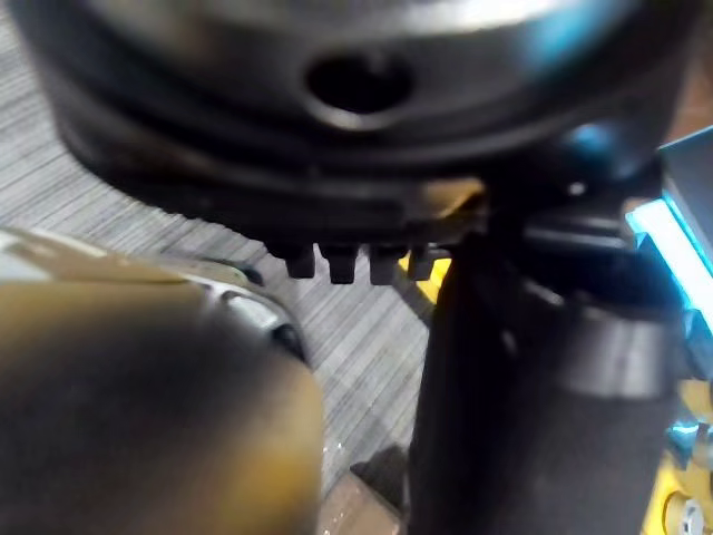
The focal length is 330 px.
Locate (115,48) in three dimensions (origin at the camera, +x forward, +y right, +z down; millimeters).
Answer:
(40, -32, -29)

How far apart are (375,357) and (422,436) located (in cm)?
64.2

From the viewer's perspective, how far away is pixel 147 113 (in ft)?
0.150

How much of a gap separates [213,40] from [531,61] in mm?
39

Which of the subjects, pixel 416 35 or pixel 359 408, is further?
pixel 359 408

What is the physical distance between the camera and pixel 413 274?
0.387ft

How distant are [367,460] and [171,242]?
0.522 meters

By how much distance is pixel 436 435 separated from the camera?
0.197 ft

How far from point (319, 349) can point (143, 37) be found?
2.053ft

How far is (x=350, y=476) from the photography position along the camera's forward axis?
580 mm

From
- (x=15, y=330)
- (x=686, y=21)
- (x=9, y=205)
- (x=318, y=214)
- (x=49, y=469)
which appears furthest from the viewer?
(x=9, y=205)

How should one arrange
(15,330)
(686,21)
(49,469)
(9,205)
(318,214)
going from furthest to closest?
(9,205) → (15,330) → (49,469) → (318,214) → (686,21)

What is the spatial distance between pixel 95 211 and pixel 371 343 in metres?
0.524

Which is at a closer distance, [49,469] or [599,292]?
[599,292]

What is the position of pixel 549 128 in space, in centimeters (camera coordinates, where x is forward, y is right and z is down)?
(4.6, 2.5, -2.2)

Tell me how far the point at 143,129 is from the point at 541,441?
0.071m

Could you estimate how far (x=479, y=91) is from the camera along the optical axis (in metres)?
0.043

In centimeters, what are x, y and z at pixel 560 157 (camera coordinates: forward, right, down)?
(4.9, 2.8, -1.9)

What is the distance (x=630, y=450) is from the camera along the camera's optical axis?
43 mm

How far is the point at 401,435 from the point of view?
71.5cm

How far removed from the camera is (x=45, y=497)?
0.302 ft

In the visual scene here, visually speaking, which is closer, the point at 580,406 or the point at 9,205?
the point at 580,406

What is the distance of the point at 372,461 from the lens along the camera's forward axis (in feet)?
2.032
